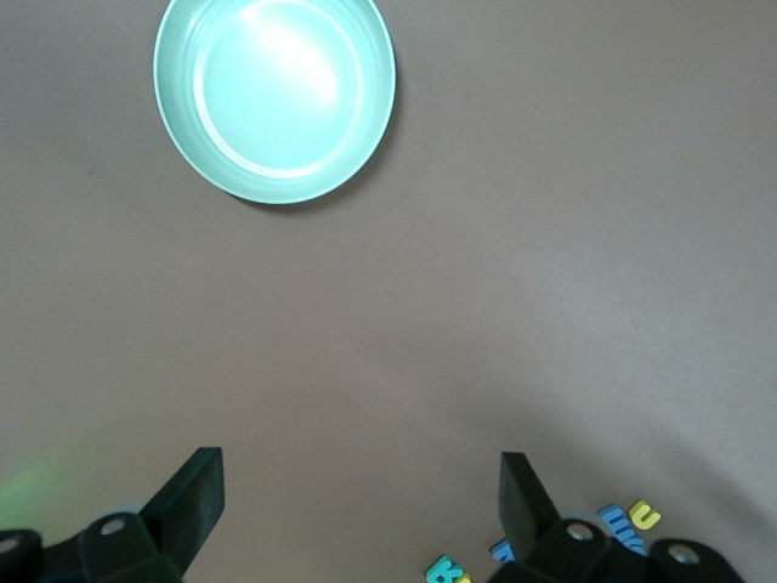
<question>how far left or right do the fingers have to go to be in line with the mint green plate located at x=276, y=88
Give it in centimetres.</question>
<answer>left by 8.9</answer>
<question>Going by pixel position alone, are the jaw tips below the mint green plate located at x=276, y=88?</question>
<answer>yes</answer>
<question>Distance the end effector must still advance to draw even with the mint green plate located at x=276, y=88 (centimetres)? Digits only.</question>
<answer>25.5</answer>
